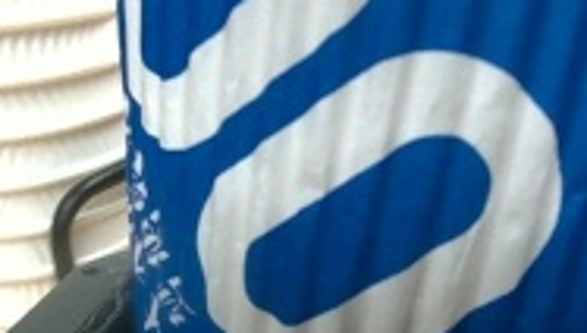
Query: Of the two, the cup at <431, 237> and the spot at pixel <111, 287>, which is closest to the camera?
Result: The cup at <431, 237>.
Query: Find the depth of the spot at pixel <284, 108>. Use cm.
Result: 6 cm.
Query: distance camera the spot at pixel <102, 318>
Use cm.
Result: 8 cm.
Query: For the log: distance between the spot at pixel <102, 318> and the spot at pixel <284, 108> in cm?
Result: 4 cm.
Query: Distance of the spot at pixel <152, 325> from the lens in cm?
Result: 7 cm.
